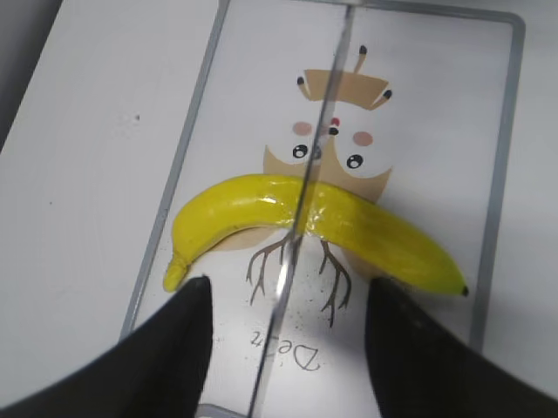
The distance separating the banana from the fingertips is 145 millimeters.
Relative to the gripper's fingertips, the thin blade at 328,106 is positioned 29 millimeters to the right, 25 millimeters up and 202 millimeters forward.
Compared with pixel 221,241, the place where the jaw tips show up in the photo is lower.
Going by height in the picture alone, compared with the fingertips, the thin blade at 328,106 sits higher.
